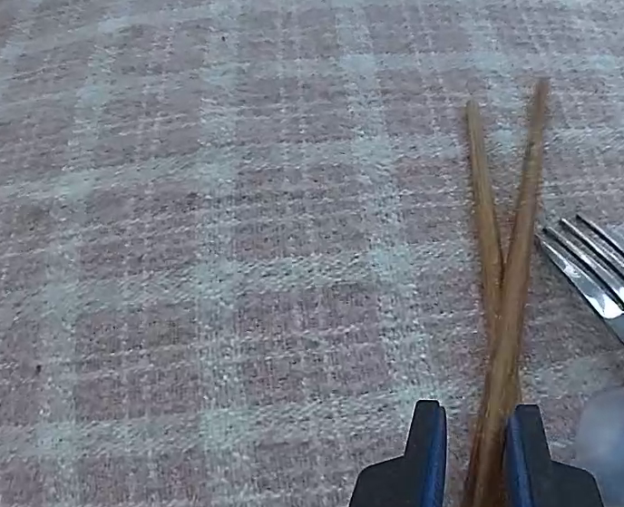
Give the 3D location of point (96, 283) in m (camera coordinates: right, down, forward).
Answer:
(-0.063, 0.008, 0.154)

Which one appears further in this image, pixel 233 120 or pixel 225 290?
pixel 233 120

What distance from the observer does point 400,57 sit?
191 millimetres

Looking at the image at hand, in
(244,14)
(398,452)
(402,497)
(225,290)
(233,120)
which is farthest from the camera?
(244,14)

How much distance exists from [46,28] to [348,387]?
197 millimetres

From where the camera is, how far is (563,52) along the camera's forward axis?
0.193 metres

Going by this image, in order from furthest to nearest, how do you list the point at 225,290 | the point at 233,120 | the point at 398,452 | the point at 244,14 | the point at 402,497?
the point at 244,14
the point at 233,120
the point at 225,290
the point at 398,452
the point at 402,497

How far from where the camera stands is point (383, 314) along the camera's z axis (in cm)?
14.6

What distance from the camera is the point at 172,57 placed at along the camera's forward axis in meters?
0.195

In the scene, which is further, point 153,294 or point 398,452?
point 153,294

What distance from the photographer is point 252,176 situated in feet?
0.552

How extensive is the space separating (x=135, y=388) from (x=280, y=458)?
43 millimetres

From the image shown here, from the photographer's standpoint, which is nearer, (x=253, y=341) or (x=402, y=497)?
(x=402, y=497)

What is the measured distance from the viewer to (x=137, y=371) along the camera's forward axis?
0.466ft

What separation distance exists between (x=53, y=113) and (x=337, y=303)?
0.128 meters

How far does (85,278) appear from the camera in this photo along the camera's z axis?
155 millimetres

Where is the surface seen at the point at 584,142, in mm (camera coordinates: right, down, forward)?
(91, -39, 172)

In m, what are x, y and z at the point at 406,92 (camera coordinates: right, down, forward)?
(0.030, -0.055, 0.183)

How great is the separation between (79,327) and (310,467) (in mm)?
75

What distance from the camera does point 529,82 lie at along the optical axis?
18.5cm

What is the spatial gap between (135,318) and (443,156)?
0.341 ft

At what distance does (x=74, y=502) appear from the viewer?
0.126 metres

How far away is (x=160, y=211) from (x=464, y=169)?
0.093 m
